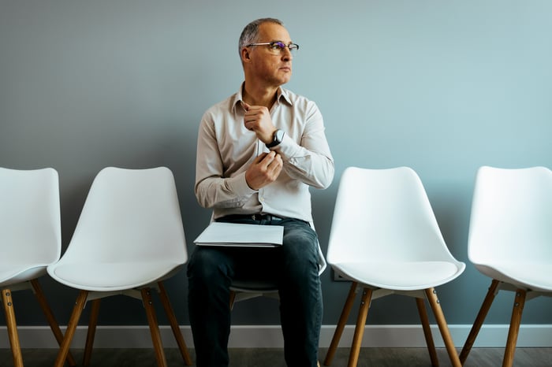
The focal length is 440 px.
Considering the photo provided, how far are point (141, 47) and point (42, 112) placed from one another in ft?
1.90

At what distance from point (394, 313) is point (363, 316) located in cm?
61

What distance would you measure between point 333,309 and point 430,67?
126cm

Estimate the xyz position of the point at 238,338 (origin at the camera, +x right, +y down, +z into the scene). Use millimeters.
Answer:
(-179, 741, 2088)

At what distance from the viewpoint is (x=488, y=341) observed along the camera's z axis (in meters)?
2.09

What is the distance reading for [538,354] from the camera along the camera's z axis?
2.00 m

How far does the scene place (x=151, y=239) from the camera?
1853 millimetres

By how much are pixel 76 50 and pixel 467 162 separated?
1.97 metres

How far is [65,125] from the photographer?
84.0 inches

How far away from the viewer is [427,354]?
201cm

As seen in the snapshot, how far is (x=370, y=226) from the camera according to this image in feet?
6.11

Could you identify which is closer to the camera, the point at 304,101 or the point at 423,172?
the point at 304,101

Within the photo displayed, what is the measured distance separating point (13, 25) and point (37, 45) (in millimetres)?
144

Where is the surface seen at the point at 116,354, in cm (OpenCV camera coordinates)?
(-73, 79, 200)

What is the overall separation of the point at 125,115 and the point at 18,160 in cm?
57

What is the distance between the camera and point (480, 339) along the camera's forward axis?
2094mm

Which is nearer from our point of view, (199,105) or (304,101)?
(304,101)

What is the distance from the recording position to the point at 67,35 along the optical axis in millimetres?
2113

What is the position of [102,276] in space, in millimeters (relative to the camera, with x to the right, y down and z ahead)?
(-621, 335, 1567)

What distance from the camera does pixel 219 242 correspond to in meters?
1.29

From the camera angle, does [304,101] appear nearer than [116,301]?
Yes
